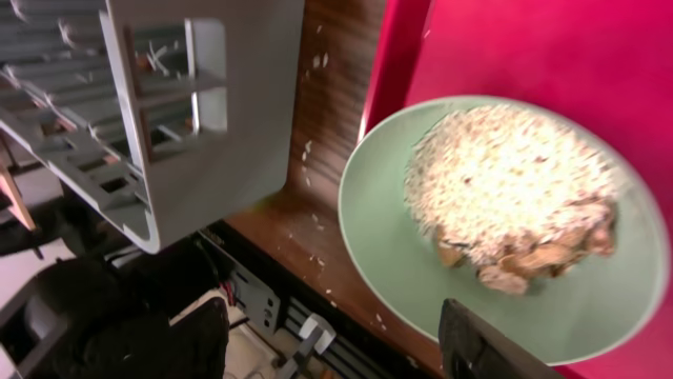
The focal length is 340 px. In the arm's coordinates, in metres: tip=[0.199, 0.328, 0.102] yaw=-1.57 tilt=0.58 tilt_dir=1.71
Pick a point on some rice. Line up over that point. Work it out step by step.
Rice: at (503, 167)
Spot straight below the gripper: (449, 173)
Error right in the image ≈ 0.023 m
Error up in the image ≈ 0.011 m
Image right, in the arm's axes = (cos(yaw), sin(yaw)) = (cos(-1.57), sin(-1.57)) = (0.001, -1.000)
Image up, in the arm's axes = (-sin(yaw), cos(yaw)) = (1.000, 0.001)
Move = error right × image right + error up × image up = 0.023 × (0.001, -1.000) + 0.011 × (1.000, 0.001) = (0.011, -0.023) m
New position = tip + move = (0.199, 0.328) + (0.011, -0.023) = (0.210, 0.305) m
Distance to move = √(0.011² + (-0.023)²) = 0.025 m
Lined up already (within 0.02 m)? 0.025 ≥ 0.02, so no
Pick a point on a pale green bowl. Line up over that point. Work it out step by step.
Pale green bowl: at (578, 317)
Spot straight below the gripper: (449, 173)
Error right in the image ≈ 0.071 m
Error up in the image ≈ -0.050 m
Image right, in the arm's axes = (cos(yaw), sin(yaw)) = (cos(-1.57), sin(-1.57)) = (0.001, -1.000)
Image up, in the arm's axes = (-sin(yaw), cos(yaw)) = (1.000, 0.001)
Move = error right × image right + error up × image up = 0.071 × (0.001, -1.000) + (-0.050) × (1.000, 0.001) = (-0.050, -0.071) m
New position = tip + move = (0.199, 0.328) + (-0.050, -0.071) = (0.149, 0.257) m
Distance to move = √((-0.050)² + (-0.071)²) = 0.087 m
Lined up already (within 0.02 m)? 0.087 ≥ 0.02, so no
